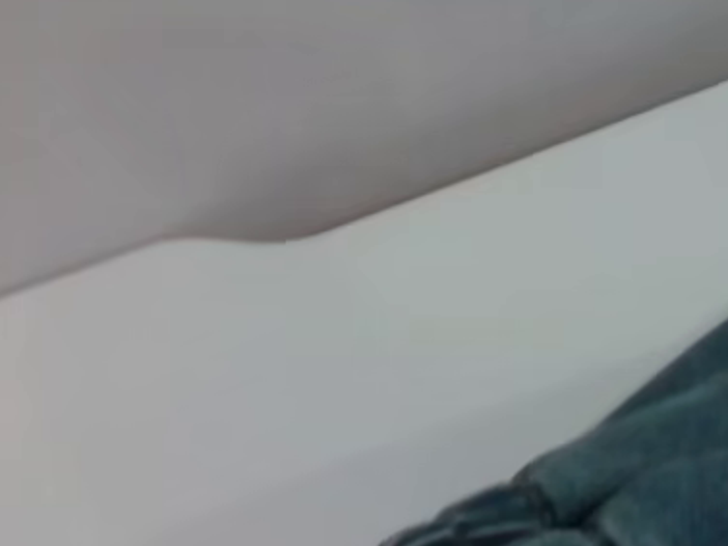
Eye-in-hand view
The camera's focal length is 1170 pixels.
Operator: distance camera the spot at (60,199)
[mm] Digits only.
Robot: 412
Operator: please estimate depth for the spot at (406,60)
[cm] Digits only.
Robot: 42.2
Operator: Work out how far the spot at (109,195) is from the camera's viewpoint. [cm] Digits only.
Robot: 41.8
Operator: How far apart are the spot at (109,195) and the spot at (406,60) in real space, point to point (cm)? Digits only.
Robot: 11.6
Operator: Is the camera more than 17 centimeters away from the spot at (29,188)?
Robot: Yes.
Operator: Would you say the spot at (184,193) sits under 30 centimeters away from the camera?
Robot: No.
